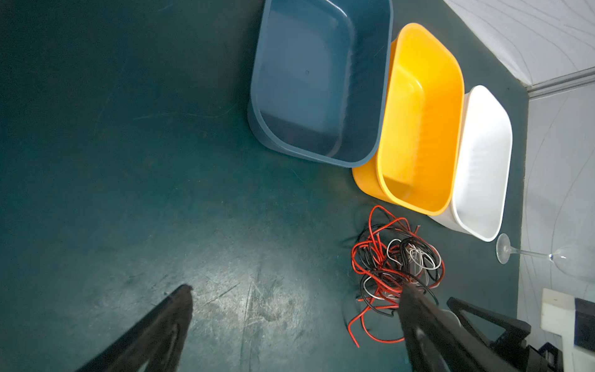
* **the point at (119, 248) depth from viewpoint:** 0.195 m
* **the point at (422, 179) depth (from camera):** 0.360 m
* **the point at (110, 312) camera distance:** 0.193 m
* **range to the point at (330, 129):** 0.298 m
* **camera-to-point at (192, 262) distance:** 0.223 m
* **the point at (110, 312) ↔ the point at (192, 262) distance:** 0.075 m
